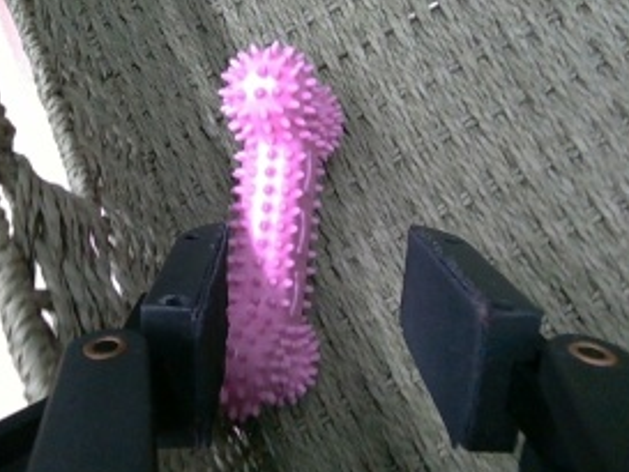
1. How far does pixel (x=531, y=107) lie from the point of view of this shot? Tell me briefly.
Somewhere near 20.0 cm.
2. I'd like to know the distance between pixel (x=61, y=470) and the pink spiky toy at (x=275, y=226). Tell me briefly.
~11.6 cm
